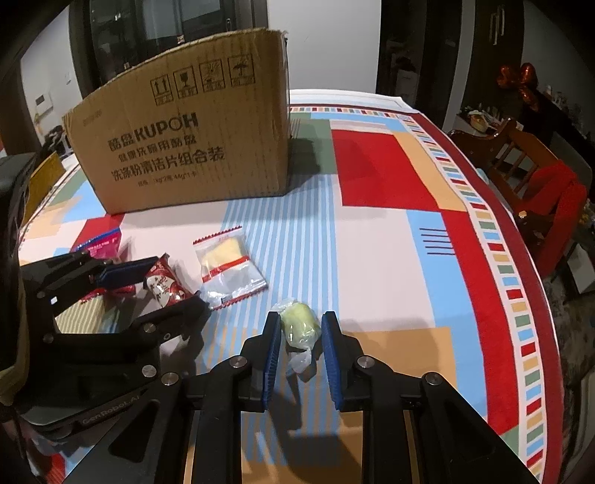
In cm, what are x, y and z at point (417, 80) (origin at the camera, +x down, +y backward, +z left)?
(-247.4, -221.1, -164.4)

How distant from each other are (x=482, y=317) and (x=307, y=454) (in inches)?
6.15

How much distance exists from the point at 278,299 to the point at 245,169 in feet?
0.369

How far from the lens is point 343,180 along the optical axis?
229 millimetres

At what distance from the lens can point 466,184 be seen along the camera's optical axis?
9.06 inches

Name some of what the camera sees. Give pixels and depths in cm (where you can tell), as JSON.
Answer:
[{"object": "colourful patterned cloth", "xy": [391, 242], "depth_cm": 17.8}, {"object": "clear cake packet", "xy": [229, 268]}, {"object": "red garment", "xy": [547, 186]}]

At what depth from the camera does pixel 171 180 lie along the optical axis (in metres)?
0.186

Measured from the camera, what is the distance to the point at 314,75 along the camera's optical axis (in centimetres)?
98.7

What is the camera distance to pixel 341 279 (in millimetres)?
160

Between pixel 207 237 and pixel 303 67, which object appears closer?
pixel 207 237

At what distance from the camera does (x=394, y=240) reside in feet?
0.586

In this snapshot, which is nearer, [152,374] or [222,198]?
[152,374]

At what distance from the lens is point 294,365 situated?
0.118 meters

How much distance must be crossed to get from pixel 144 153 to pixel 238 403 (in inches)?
8.24

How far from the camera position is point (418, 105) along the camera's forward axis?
2438mm

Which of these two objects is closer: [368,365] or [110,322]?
[368,365]

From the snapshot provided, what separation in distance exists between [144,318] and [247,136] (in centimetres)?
14.5

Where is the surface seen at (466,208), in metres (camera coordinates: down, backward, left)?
(-0.053, -0.200, -0.182)
